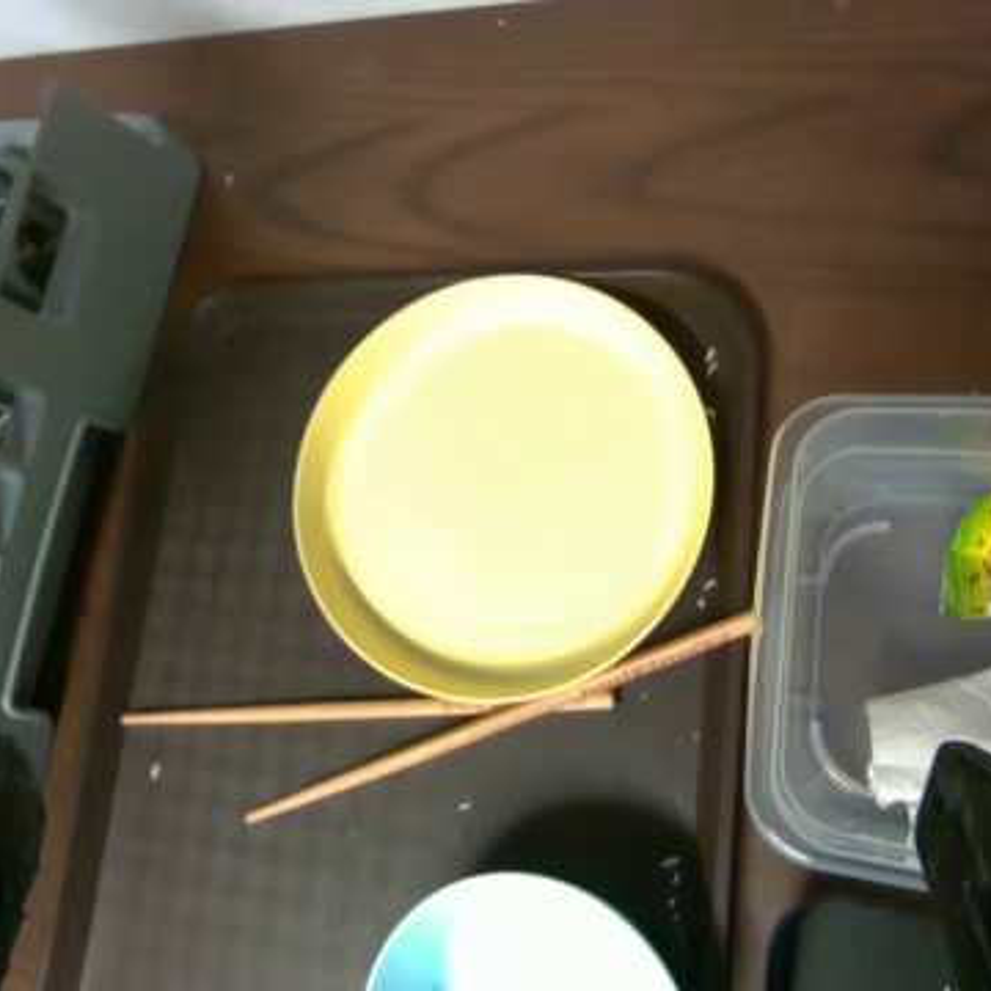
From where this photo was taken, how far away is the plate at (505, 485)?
39.5 cm.

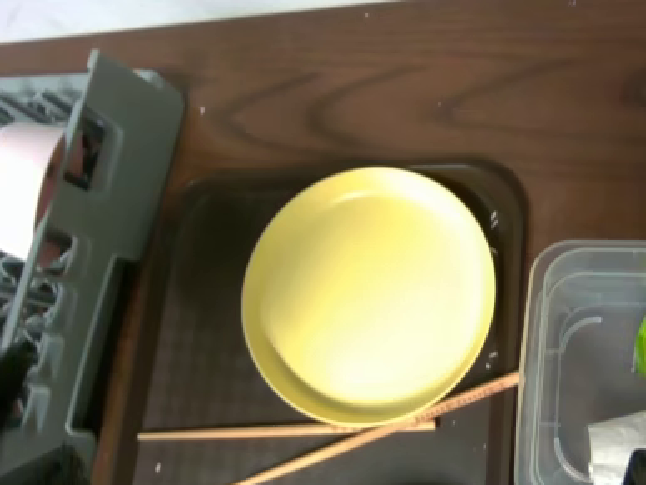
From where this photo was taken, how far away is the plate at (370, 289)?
39.4 cm.

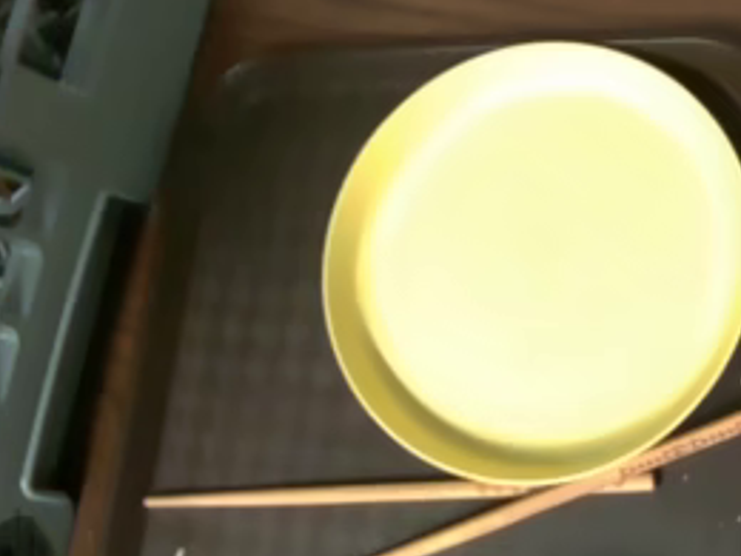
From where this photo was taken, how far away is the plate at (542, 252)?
39.6 cm.

